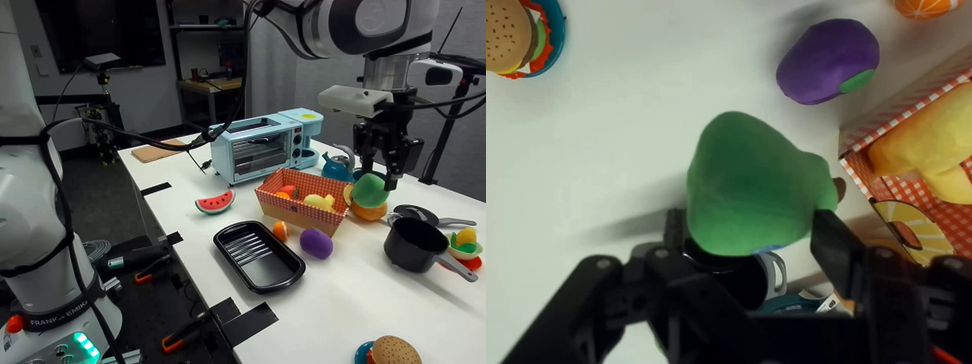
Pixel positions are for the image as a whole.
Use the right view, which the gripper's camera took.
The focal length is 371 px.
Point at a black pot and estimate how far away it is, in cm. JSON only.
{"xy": [748, 288], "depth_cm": 37.3}
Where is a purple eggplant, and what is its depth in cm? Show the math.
Location: (827, 61)
Edges: (813, 25), (840, 95)
Size in the image = sqrt((840 - 813)^2 + (95 - 25)^2) = 75 px
Actual size: about 6.5 cm
Depth = focal length * actual size / size in the image = 371 * 6.5 / 75 = 32.2 cm
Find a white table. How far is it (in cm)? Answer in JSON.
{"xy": [579, 152], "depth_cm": 41.8}
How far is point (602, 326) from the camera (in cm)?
11.3
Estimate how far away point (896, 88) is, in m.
0.37
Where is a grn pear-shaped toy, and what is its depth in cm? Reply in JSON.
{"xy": [751, 182], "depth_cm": 14.5}
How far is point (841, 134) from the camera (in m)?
0.37
